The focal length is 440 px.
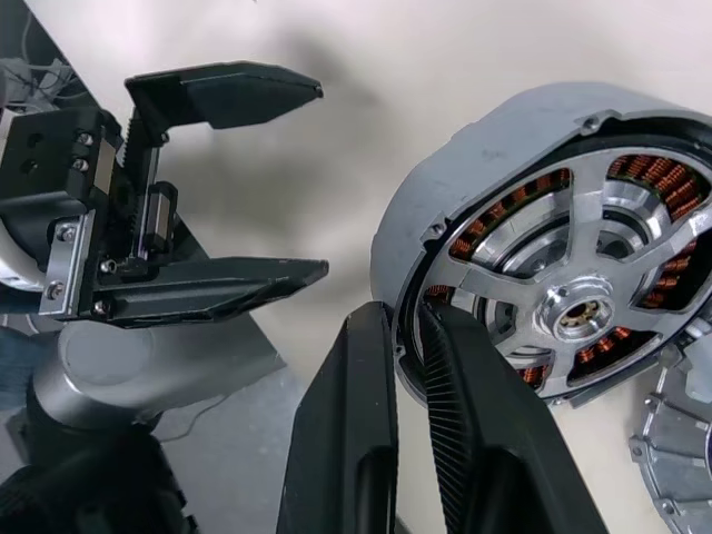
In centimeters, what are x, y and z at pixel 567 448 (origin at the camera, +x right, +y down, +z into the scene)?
(3.1, 2.6, 6.1)

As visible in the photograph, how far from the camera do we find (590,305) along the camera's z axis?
99 millimetres

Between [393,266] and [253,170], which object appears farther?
[253,170]

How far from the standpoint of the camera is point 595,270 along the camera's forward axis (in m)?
0.094

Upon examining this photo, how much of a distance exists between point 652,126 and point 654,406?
99 millimetres

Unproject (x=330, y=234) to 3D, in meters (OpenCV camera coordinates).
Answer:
(-0.008, -0.014, 0.189)

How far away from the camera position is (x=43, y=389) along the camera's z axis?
282 millimetres

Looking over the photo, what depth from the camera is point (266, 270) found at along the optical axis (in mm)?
134

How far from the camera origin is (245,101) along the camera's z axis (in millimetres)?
172

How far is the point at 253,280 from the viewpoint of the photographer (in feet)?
0.436

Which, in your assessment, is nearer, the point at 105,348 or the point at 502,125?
the point at 502,125

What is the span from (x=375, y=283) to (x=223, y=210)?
0.436 feet

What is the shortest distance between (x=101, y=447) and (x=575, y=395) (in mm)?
292

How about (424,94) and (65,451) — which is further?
(65,451)

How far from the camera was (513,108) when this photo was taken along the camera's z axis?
0.089 m

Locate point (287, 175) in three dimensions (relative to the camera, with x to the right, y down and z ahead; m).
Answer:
(-0.029, -0.041, 0.199)

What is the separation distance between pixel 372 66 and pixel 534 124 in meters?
0.131

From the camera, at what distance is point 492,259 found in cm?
9.5

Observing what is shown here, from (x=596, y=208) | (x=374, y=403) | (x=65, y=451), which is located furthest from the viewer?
(x=65, y=451)

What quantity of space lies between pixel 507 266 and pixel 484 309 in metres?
0.012

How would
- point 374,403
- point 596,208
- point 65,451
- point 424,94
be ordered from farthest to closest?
point 65,451 > point 424,94 > point 596,208 > point 374,403

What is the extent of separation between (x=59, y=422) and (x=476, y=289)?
30.4cm

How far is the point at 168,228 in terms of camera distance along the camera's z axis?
0.167 m
